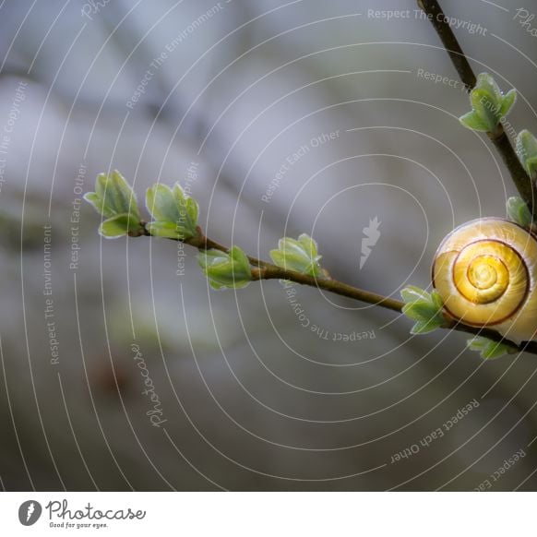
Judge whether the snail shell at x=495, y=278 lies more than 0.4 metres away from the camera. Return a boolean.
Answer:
false
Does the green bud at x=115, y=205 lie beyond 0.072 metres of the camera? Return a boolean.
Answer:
true
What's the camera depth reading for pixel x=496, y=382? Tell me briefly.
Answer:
From the lens, pixel x=496, y=382 is about 0.188 metres away.
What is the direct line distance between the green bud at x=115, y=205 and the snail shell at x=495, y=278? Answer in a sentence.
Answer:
The distance of the green bud at x=115, y=205 from the snail shell at x=495, y=278 is about 0.062 metres.
